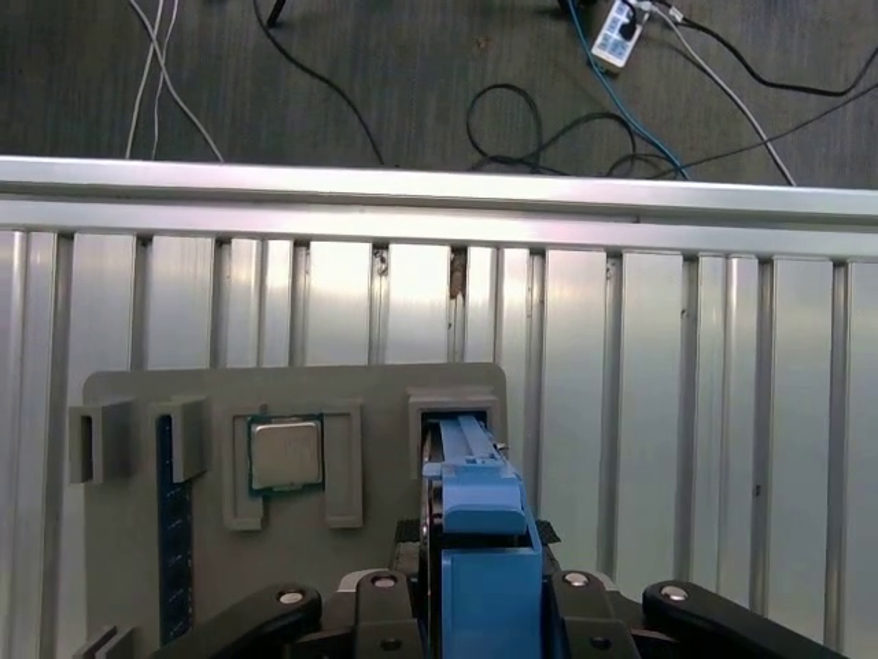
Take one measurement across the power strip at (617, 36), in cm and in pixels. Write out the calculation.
Physical size ≈ 7.7 cm
Endpoints: (601, 28), (634, 45)
Size in pixels = sqrt((634 - 601)^2 + (45 - 28)^2) = 37 px
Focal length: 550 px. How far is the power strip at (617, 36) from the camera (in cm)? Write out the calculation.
Depth = focal length * physical size / size in pixels = 550 * 7.7 / 37 = 114.5 cm
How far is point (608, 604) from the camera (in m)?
0.106
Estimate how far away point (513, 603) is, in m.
0.116
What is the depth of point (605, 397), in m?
0.281
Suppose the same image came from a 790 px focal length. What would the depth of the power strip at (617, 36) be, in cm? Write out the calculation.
Depth = focal length * physical size / size in pixels = 790 * 7.7 / 37 = 164.4 cm
